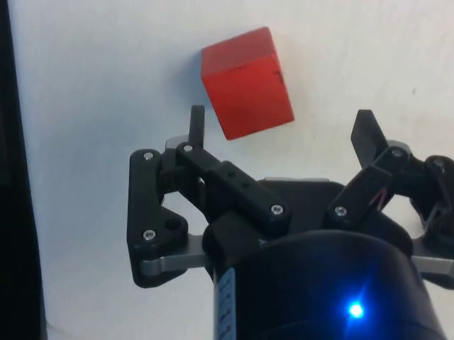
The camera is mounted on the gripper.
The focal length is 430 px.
### will need to grip the red block, how wide is it
Options: 1.9 in | 3.9 in
1.9 in

### Find the depth of the red block.
Options: 10.4 in | 37.1 in | 19.6 in
10.4 in

### Give me the longest visible dimension of the red block.
Options: 2.6 in | 5.4 in | 7.8 in | 3.8 in
2.6 in

